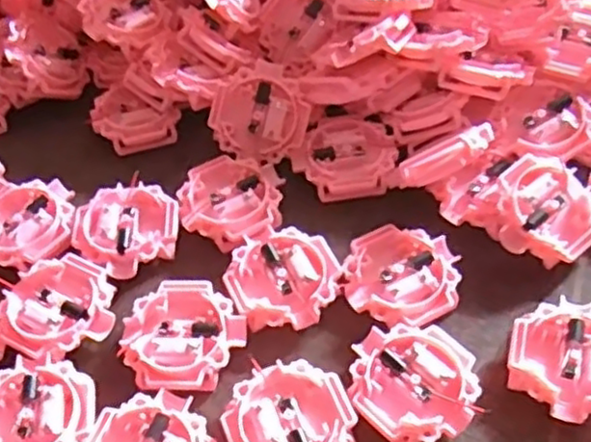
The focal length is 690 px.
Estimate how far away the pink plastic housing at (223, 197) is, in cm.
35.7
